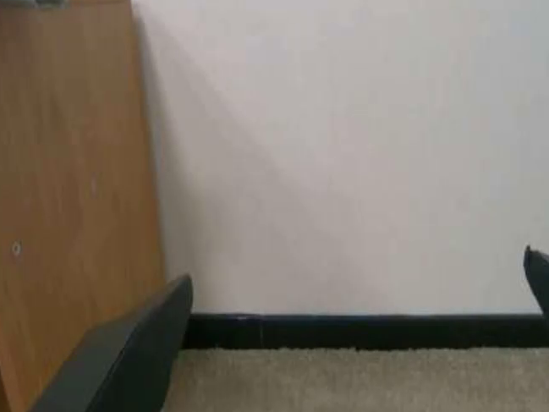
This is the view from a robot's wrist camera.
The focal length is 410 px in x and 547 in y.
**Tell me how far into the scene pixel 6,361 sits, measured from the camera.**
36.4 centimeters

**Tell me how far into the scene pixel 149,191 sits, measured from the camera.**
62.8 centimeters

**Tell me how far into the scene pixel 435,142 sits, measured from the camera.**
60.6 centimeters

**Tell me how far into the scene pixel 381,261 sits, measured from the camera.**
66.9 centimeters

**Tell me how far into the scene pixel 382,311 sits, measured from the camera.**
69.3 centimeters

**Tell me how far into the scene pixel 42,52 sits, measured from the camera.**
40.7 centimeters

